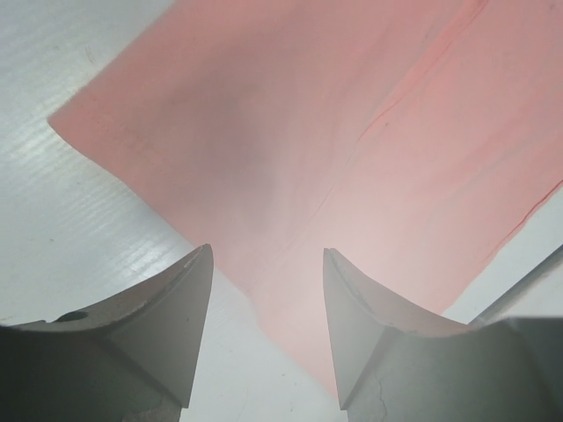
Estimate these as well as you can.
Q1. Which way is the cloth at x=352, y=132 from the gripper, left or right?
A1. right

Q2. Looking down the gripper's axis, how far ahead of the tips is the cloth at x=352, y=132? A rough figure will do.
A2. 10 cm

